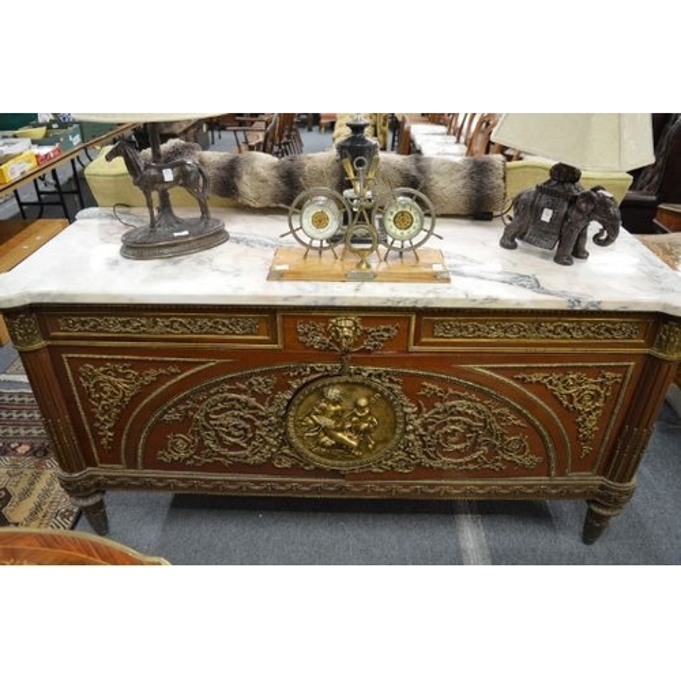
Tell me if the round dial at 406,219 would slide into a 0.3 m opening without touching the sides.

Yes.

how long is the decorative brass scrollwork panel at 342,425
In m, please.

1.16

What is the maximum extent of the bronze elephant figurine at 563,221 in m?

0.31

How far is the round dial at 406,219 located from the bronze elephant figurine at 563,221 in m?

0.44

